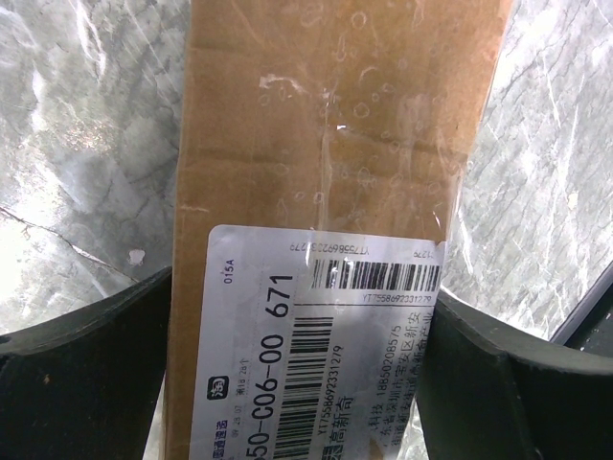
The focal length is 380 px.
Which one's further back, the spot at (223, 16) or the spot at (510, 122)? It would be the spot at (510, 122).
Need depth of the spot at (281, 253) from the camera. The spot at (281, 253) sits about 0.090 metres away.
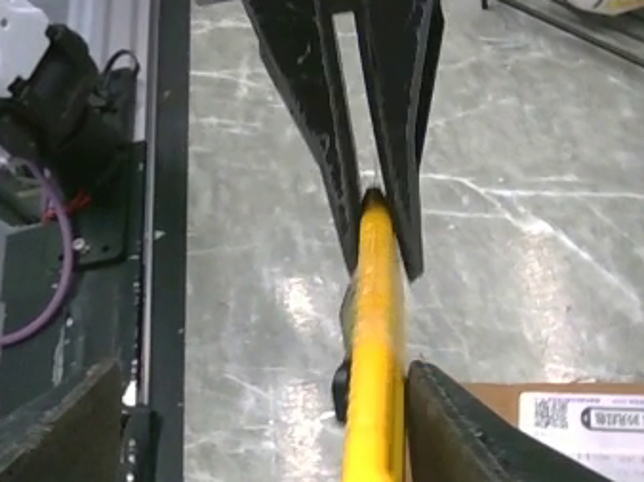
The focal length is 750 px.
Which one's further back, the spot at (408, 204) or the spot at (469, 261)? It would be the spot at (469, 261).
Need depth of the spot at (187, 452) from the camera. The spot at (187, 452) sits about 0.509 metres away.
